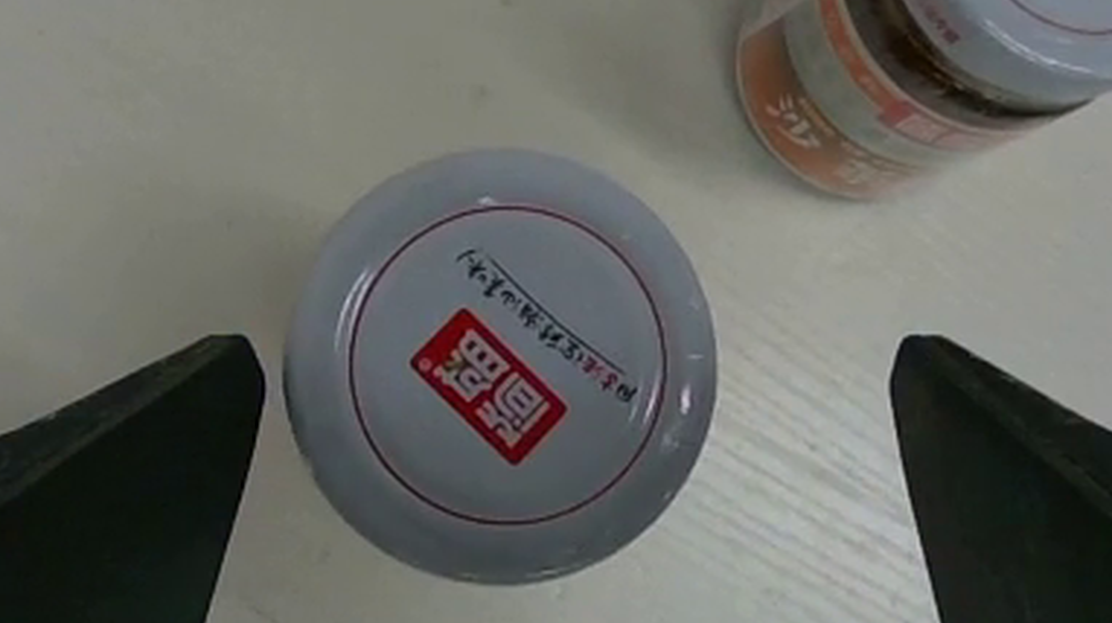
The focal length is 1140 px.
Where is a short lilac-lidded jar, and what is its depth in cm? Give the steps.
Position in the image: (502, 362)
Edge pixels: (286, 366), (714, 366)
Span in the image = 714 - 286 = 428 px
Physical span ≈ 6.0 cm
Depth = focal length * physical span / span in the image = 1140 * 6.0 / 428 = 16.0 cm
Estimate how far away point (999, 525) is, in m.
0.110
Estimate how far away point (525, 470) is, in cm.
15.5
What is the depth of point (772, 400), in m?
0.265
